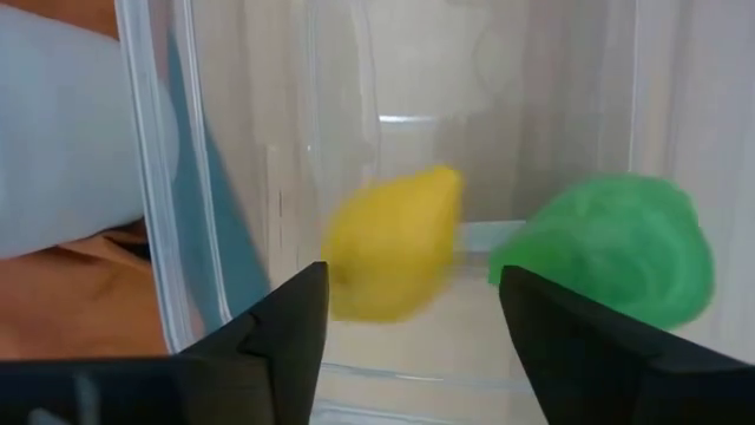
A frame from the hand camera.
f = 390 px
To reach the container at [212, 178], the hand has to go left.
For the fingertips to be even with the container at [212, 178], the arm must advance 7.9 cm.
